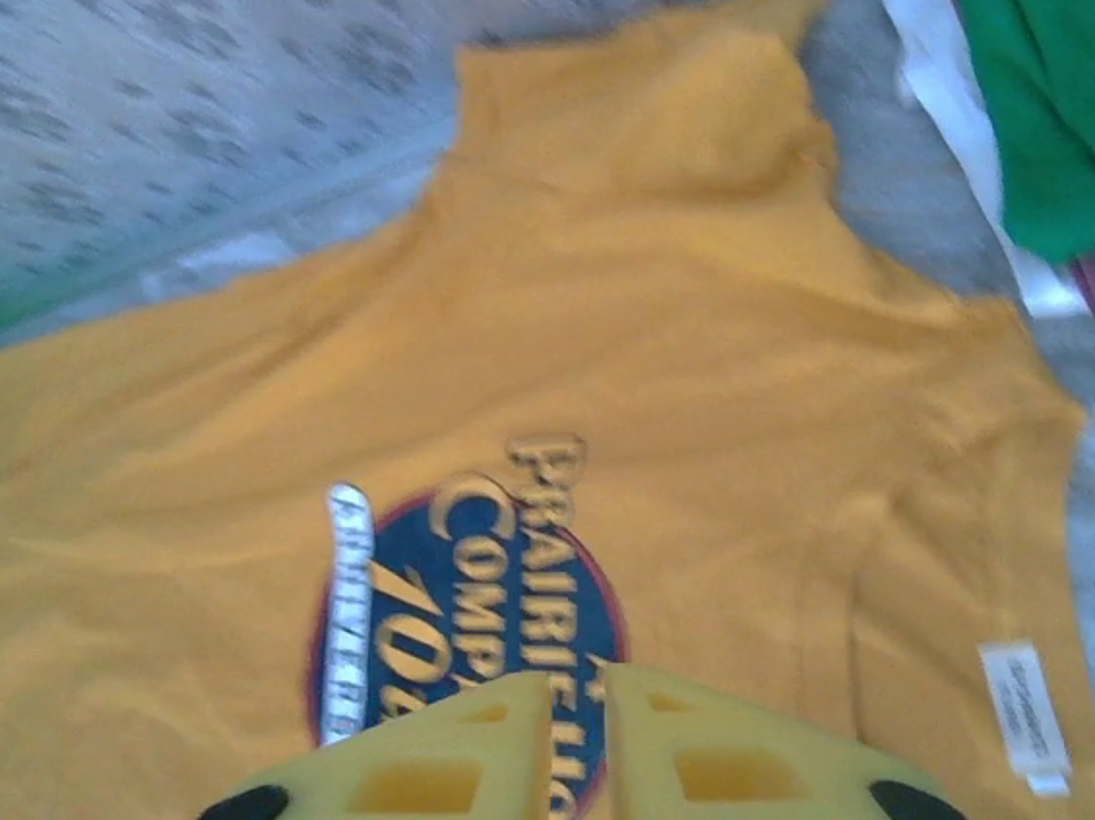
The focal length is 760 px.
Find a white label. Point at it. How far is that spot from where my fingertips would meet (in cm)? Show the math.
Where the fingertips would meet: at (579, 704), depth ~ 9.3 cm
White label: at (1014, 667), depth ~ 25.3 cm
Ahead = object depth - fingertip depth = 25.3 - 9.3 = 16.0 cm
Right of the fingertips ~ 14.9 cm
Down from the fingertips ~ 4.9 cm
Distance = sqrt(ahead**2 + right**2 + down**2) = sqrt(16.0**2 + 14.9**2 + 4.9**2) = 22.4 cm
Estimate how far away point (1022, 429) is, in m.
0.268
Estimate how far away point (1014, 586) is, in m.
0.259
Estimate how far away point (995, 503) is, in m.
0.267
